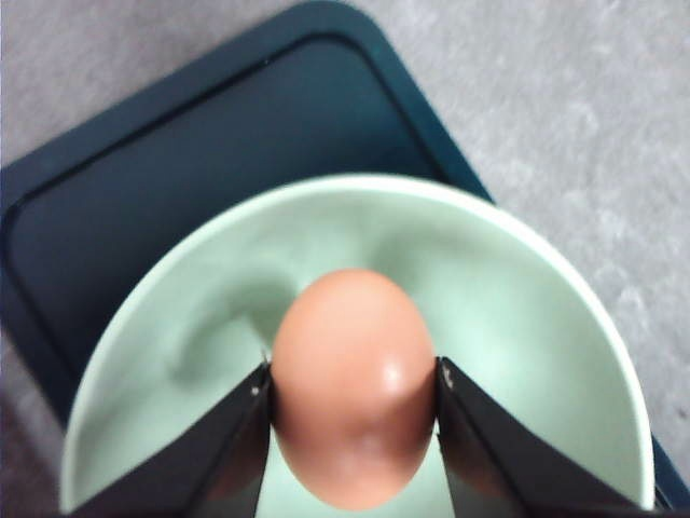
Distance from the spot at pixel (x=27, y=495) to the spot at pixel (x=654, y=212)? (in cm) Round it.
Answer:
My estimate is 25 cm.
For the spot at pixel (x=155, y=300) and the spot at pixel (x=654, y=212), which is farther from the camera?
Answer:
Looks like the spot at pixel (x=654, y=212).
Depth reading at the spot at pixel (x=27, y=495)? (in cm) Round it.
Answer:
16 cm.
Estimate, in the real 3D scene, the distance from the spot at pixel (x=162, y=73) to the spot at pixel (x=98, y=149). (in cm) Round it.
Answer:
I get 4 cm.
